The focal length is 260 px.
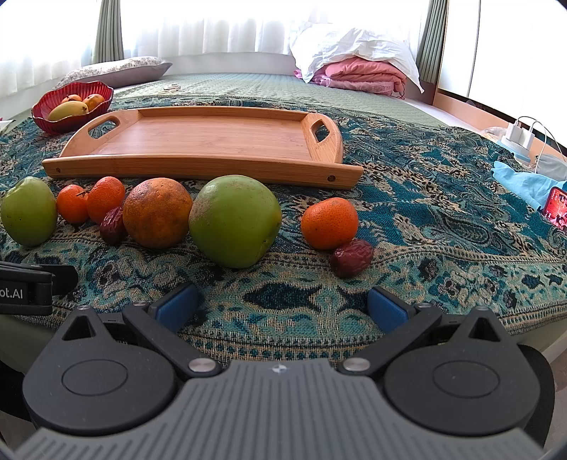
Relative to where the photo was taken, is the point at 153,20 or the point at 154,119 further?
the point at 153,20

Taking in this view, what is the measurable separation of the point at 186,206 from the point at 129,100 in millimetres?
672

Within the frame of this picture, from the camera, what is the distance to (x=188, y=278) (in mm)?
152

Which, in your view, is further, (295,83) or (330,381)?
(295,83)

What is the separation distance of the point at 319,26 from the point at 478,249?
5.184 feet

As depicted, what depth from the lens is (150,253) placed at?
16.1 cm

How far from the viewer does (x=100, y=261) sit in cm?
14.7

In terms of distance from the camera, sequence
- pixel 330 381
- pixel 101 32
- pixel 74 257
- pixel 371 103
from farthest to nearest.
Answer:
pixel 101 32 → pixel 371 103 → pixel 74 257 → pixel 330 381

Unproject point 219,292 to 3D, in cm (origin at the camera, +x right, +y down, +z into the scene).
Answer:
(-3.5, 3.8, 14.4)

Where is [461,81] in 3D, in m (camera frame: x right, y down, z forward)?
(1.011, -0.801, 1.051)

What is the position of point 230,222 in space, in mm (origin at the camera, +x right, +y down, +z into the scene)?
(-26, -2, 140)

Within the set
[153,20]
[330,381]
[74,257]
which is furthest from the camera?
[153,20]

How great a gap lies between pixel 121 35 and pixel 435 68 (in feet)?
6.84

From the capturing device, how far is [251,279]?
0.15 meters

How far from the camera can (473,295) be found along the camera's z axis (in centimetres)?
14.5

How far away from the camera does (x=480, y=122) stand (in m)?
0.98

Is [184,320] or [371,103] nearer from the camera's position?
[184,320]

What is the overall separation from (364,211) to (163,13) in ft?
6.18

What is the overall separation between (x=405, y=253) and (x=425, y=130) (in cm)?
60.8

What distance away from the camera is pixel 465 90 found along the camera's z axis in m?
1.03

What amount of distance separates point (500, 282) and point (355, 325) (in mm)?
140

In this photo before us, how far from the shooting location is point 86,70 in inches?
36.53

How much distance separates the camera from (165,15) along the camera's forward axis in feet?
3.93
